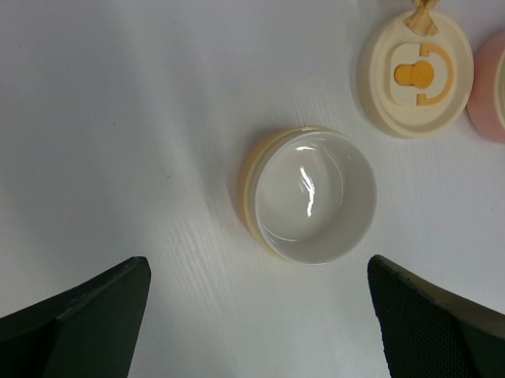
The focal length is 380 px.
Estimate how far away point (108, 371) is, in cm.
11.2
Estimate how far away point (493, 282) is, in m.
0.45
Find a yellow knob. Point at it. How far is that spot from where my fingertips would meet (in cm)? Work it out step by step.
Where the fingertips would meet: at (255, 266), depth ≈ 14.9 cm
Yellow knob: at (417, 75), depth ≈ 34.9 cm
Ahead = object depth - fingertip depth = 34.9 - 14.9 = 20.0 cm
Right of the fingertips ≈ 15.2 cm
Down from the fingertips ≈ -15.0 cm
Straight-line distance = sqrt(ahead^2 + right^2 + down^2) = sqrt(20.0^2 + 15.2^2 + (-15.0)^2) = 29.3 cm
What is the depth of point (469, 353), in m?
0.08
